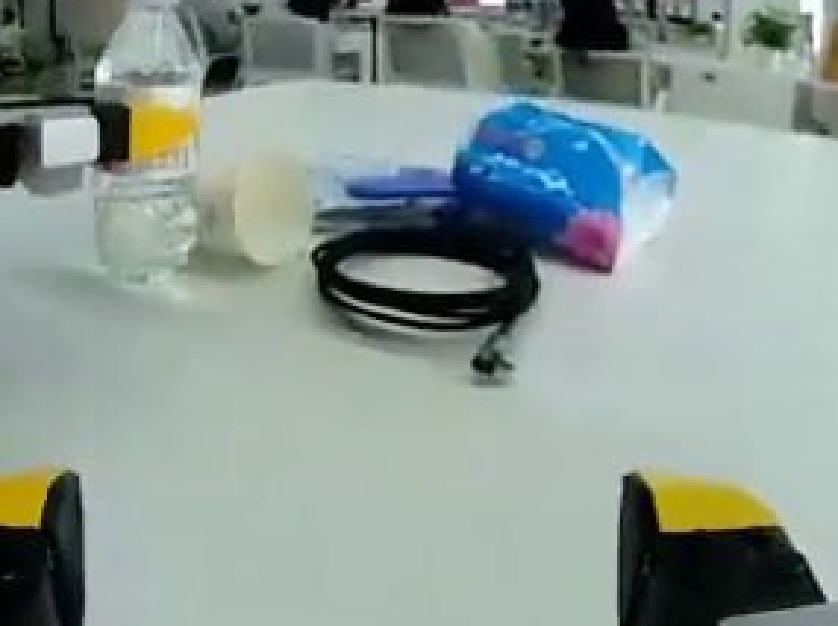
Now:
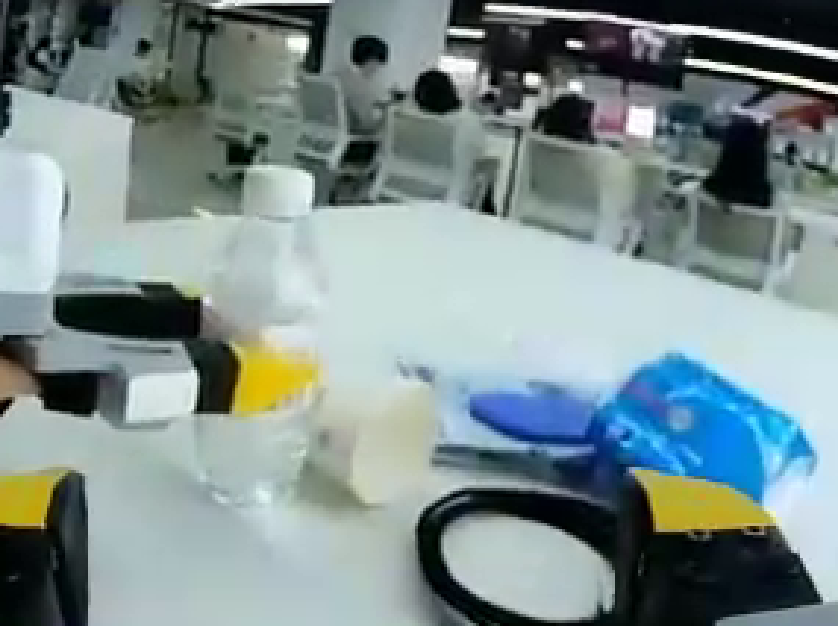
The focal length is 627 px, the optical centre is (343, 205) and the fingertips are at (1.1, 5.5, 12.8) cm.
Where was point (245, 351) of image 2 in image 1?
[135, 103]
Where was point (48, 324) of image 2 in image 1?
out of view
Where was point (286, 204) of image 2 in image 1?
out of view
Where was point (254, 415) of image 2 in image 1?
[149, 169]
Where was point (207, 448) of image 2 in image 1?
[106, 240]
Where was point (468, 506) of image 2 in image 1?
[359, 247]
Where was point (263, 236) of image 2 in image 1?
[141, 22]
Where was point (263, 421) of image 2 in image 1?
[156, 183]
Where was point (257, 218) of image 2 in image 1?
[135, 11]
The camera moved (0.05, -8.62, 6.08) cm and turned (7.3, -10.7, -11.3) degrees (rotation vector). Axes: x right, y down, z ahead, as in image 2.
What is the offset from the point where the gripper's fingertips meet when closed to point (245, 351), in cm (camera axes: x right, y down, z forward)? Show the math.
Match in image 1: (135, 103)
Lens distortion: small
Corrected for the turn = (135, 103) rotated by (-7.3, 10.7, 11.3) degrees = (275, 161)
Parallax in y = 161 − 351 = -190 px
Pixels from centre = 161 − 205 = -44 px
Depth = (focal length × move down − pixels from centre × move ahead) ÷ parallax = (627 × (-8.62) − (-44) × 6.08) ÷ (-190) = (-5404.74 − (-267.52)) ÷ (-190) = -5137.22 ÷ (-190) = 27.0 cm
Right of the camera ≈ -4.4 cm
Down from the camera ≈ 6.5 cm
From the fingertips = (right, down, depth) − fingertips = (-4.4, 6.5, 27.0) − (1.1, 5.5, 12.8) = (-5.5, 1.0, 14.2) cm
Between the fingers? no
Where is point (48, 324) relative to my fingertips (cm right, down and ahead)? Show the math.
Match in image 1: out of view, so can't triangulate
Estimated depth ≈ 20.5 cm
Right of the camera ≈ -10.7 cm
Down from the camera ≈ 4.3 cm
From the fingertips = (right, down, depth) − fingertips = (-10.7, 4.3, 20.5) − (1.1, 5.5, 12.8) = (-11.8, -1.2, 7.7) cm
Between the fingers? no
